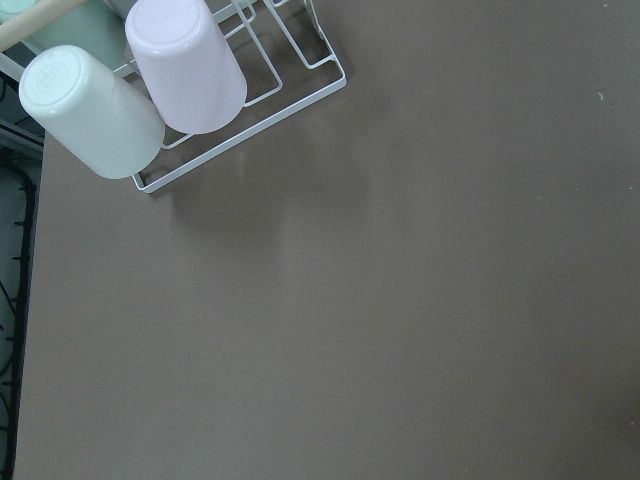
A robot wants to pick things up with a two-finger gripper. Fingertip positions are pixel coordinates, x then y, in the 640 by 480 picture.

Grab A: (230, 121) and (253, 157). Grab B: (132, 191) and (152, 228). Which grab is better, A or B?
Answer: A

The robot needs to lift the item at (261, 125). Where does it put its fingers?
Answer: [[241, 124], [258, 145]]

